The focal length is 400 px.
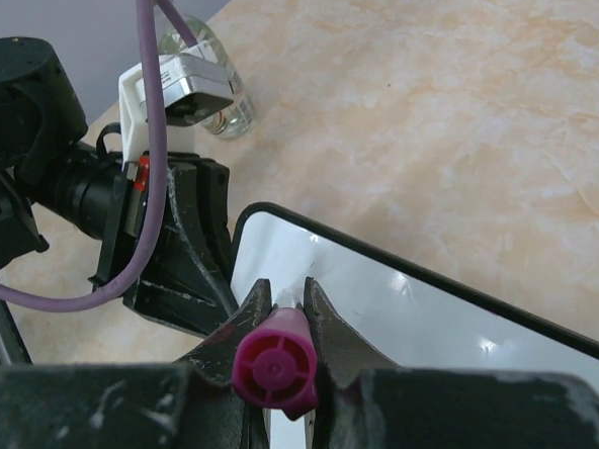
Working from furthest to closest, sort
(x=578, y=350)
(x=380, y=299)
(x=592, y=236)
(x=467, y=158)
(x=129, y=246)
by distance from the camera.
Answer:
(x=467, y=158), (x=592, y=236), (x=129, y=246), (x=380, y=299), (x=578, y=350)

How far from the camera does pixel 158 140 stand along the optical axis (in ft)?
0.55

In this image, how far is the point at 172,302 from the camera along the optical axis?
0.820ft

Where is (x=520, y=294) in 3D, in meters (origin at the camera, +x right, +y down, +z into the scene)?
(0.169, 0.054, 0.298)

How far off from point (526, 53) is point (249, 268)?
0.37 m

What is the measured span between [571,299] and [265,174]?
0.979 feet

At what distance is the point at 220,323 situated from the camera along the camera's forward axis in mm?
243

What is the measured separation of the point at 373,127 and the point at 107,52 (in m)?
0.43

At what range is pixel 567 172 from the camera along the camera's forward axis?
33.2 cm

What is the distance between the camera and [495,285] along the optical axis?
1.007 feet

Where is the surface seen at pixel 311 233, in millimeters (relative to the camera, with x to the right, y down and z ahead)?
(6, 5, 213)

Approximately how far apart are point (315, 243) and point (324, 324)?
11.4 centimetres

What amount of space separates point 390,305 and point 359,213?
0.619 ft

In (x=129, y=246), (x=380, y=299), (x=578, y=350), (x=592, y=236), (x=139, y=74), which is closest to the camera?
(x=578, y=350)

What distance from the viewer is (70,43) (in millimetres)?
552

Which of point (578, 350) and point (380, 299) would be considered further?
point (380, 299)

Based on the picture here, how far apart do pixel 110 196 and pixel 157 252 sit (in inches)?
1.65

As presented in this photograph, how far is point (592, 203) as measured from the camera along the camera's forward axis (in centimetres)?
31.4

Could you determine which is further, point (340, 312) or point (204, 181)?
point (204, 181)

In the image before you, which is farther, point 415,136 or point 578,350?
point 415,136

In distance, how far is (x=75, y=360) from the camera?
39.2cm

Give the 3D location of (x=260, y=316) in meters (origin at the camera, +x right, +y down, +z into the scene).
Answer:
(-0.010, 0.024, 0.105)

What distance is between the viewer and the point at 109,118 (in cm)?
57.2
